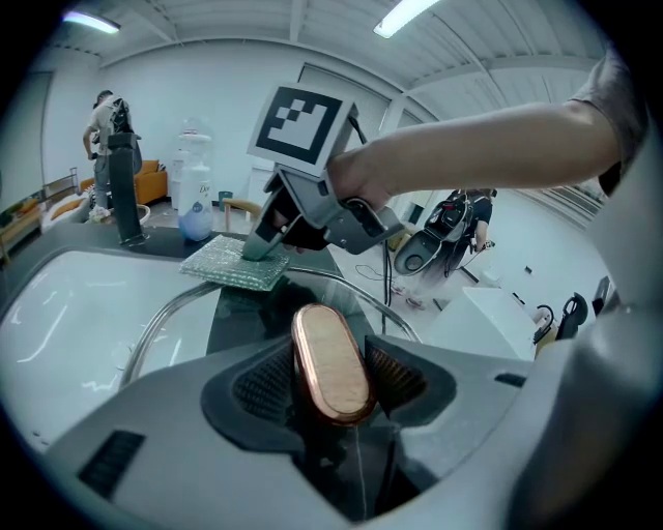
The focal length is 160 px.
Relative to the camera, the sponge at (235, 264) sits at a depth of 16.9 cm.
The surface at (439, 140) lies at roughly 7.5 cm from the camera.
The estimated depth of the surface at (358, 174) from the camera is 11.3 cm.
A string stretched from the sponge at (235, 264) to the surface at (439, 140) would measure 22.3 cm.
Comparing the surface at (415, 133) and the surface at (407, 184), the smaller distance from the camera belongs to the surface at (415, 133).
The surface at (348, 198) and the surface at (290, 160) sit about 5.8 cm from each other.
